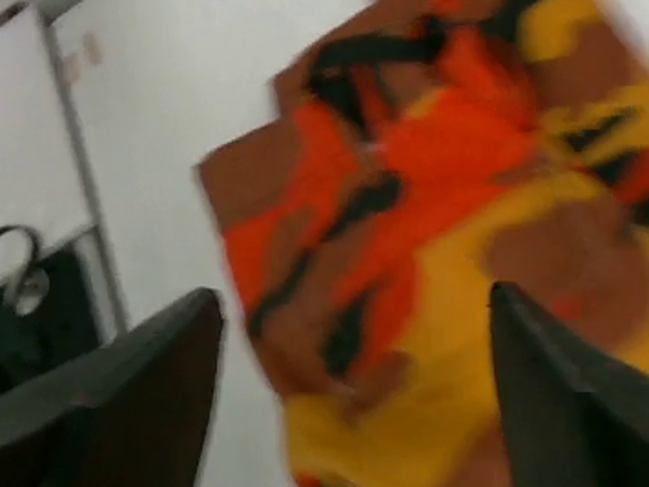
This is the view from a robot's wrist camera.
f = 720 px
1. Is the trousers seen at <524, 221> further back in the scene than the spot at <241, 345>? Return a boolean.
false
2. What's the range from the camera to the spot at <316, 382>? Tell me briefly.
Estimated at 13.0 in.
3. What's the distance from my viewpoint to the spot at <518, 124>? Tell me briefly.
12.9 in from the camera.
